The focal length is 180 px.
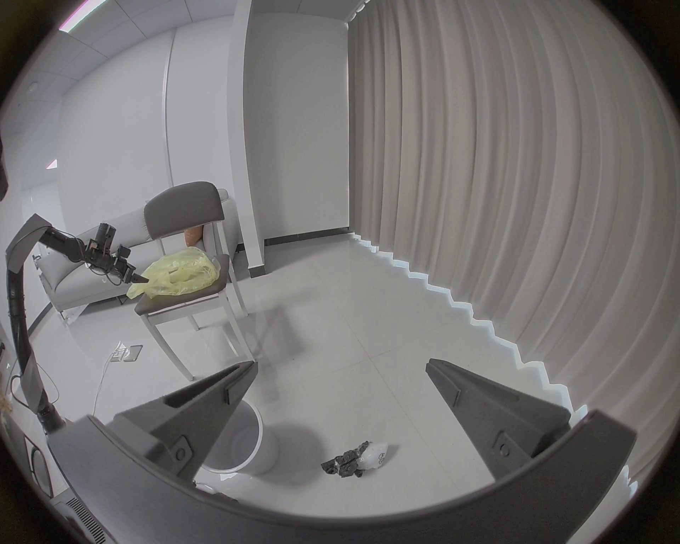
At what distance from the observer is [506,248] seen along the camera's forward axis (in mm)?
700

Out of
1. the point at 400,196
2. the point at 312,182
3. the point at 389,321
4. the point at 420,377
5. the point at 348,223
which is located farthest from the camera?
the point at 348,223

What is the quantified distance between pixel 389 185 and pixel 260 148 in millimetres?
1404

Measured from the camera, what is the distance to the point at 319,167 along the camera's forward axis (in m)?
1.975

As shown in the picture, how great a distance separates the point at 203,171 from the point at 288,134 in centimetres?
100.1

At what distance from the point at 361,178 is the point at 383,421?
210.3cm

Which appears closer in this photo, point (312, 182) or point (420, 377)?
point (420, 377)

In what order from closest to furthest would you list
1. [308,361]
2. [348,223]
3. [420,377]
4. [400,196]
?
[420,377] → [308,361] → [400,196] → [348,223]

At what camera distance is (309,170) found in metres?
1.950

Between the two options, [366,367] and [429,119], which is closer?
[366,367]

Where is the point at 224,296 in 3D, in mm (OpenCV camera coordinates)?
(-415, 87, 595)

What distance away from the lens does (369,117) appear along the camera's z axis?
1474 millimetres

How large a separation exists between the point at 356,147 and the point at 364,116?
37.8 centimetres

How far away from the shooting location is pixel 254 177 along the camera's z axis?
1.761 metres

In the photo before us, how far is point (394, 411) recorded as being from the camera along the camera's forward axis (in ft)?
1.882

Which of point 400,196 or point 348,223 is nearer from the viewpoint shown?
point 400,196

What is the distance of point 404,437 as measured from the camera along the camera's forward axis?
0.483 m

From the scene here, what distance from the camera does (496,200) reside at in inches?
28.93

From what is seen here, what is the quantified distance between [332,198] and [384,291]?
1.457 metres

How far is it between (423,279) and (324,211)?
4.773ft

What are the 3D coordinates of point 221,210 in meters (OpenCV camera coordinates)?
(-0.569, -0.293, 0.766)

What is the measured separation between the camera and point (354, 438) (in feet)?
1.633

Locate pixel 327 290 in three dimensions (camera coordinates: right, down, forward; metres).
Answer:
(-0.087, 0.134, 1.304)
